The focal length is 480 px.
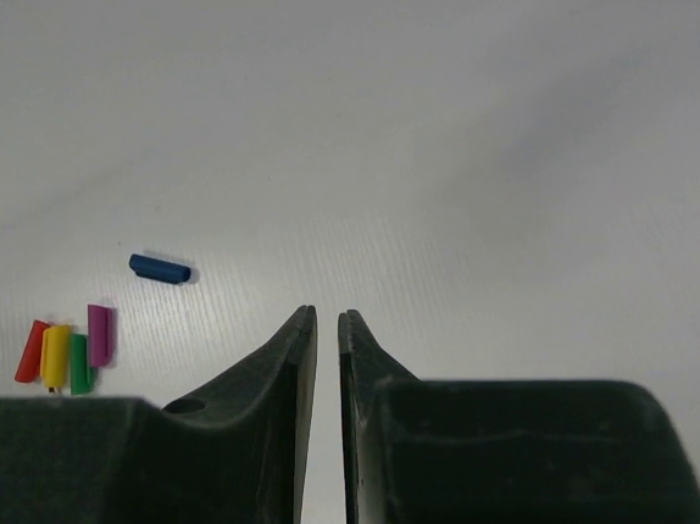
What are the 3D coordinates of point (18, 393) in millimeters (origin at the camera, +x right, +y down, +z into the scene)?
(-228, 90, 326)

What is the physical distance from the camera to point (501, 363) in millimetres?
270

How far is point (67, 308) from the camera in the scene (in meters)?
0.331

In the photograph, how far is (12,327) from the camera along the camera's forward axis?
0.337 m

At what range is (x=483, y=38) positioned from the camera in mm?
310

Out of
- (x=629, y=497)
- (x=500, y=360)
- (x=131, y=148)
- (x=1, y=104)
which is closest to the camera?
(x=629, y=497)

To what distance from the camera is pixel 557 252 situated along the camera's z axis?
0.276 meters

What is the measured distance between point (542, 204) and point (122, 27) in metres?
0.341

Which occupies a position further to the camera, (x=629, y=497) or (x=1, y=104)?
(x=1, y=104)

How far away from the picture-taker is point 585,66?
0.294 metres

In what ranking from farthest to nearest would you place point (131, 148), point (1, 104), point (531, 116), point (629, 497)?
point (1, 104)
point (131, 148)
point (531, 116)
point (629, 497)

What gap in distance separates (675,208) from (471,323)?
0.428ft

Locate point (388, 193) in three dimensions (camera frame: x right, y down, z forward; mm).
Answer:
(24, -43, 302)

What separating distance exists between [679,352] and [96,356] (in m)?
0.347

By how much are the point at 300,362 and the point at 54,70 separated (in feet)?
1.276

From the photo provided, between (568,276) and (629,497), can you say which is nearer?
(629,497)

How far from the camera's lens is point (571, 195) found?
28.0 cm

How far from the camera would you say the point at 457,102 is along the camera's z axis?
305mm

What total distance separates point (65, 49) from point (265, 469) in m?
0.426

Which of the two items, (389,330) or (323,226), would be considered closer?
(389,330)

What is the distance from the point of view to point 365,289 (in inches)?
11.54

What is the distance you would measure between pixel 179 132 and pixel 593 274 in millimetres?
287

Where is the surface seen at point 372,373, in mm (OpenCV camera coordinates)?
(4, 21, 91)
